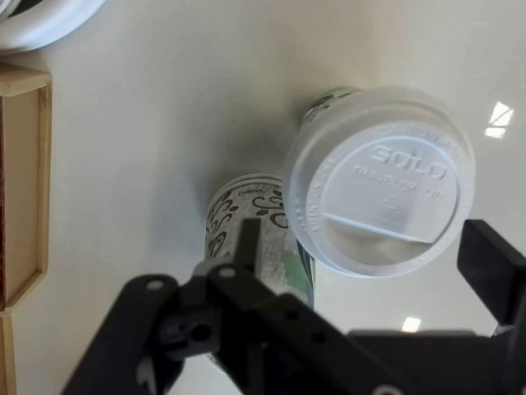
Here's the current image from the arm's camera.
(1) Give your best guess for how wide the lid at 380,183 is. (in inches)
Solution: 3.3 inches
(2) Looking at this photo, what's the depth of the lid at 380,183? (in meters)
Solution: 0.180 meters
